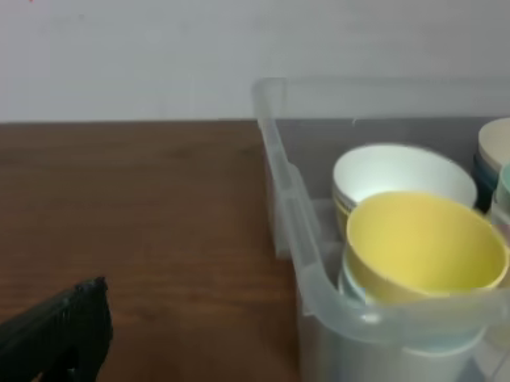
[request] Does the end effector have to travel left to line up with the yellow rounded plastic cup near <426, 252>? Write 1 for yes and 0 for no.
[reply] 0
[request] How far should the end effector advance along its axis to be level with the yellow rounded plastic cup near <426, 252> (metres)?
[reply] 0.113 metres
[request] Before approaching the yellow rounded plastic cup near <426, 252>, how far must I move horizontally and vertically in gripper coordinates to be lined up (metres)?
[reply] 0.067 metres right, then 0.083 metres down
